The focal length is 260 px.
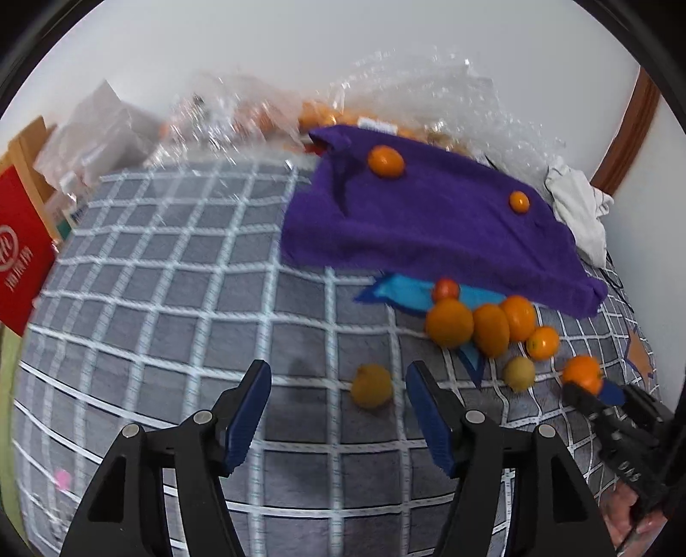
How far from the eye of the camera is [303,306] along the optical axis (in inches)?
6.79

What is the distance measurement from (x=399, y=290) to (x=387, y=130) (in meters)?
0.26

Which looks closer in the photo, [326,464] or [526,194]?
[326,464]

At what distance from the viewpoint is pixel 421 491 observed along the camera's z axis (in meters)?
0.12

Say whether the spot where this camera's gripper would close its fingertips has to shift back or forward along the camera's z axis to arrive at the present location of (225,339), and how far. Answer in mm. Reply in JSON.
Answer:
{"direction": "forward", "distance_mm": 21}

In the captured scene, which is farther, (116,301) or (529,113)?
(529,113)

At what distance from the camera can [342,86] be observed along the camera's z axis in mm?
300

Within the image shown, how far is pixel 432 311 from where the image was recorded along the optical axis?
169 millimetres

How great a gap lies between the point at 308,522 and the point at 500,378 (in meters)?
0.16

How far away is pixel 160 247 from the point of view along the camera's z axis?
0.18 meters

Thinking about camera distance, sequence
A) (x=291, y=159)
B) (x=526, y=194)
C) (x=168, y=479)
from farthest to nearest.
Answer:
(x=526, y=194)
(x=291, y=159)
(x=168, y=479)

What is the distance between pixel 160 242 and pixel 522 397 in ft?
1.05

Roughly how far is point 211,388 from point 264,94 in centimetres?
35.3

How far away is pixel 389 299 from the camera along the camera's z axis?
0.19 meters

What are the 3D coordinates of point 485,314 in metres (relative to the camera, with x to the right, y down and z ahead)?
(0.106, 0.013, 0.170)

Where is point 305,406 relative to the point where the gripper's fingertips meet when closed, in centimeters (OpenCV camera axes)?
(-1.9, 2.6, 0.8)

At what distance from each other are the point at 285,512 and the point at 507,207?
419mm

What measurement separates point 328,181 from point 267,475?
20.9 centimetres

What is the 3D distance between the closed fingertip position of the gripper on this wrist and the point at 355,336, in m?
0.04

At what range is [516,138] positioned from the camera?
0.33 m

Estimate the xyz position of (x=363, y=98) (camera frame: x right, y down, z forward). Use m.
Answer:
(0.038, -0.299, 0.313)

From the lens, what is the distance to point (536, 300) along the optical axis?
21.4cm

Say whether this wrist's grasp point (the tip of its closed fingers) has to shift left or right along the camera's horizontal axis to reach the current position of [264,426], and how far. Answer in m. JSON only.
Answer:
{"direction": "left", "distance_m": 0.041}

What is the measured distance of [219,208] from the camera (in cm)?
21.4

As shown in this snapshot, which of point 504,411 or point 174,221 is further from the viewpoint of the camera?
point 174,221

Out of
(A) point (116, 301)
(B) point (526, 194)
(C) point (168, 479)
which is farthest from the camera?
(B) point (526, 194)

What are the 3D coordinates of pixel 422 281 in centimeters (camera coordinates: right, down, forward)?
(6.8, -1.3, 20.4)
